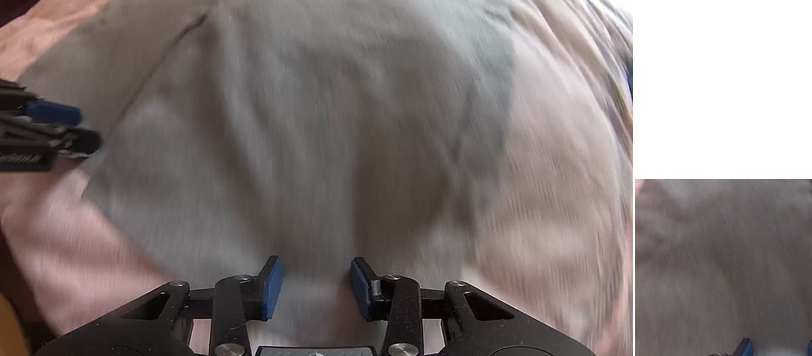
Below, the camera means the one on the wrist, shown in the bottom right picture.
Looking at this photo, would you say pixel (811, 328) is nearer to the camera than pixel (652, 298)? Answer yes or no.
yes
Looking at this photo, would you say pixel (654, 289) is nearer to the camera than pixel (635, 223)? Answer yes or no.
yes
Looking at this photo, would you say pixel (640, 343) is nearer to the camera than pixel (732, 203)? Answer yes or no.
yes
